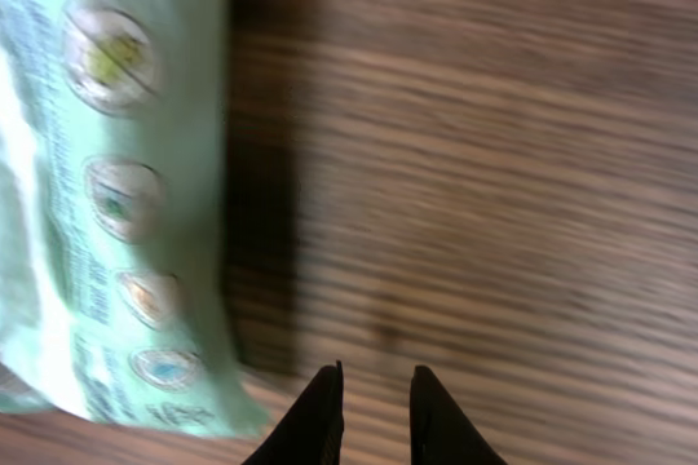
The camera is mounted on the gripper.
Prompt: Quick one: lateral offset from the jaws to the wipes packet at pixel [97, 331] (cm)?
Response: left 6.6 cm

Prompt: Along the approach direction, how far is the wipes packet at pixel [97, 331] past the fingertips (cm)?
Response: 0.8 cm

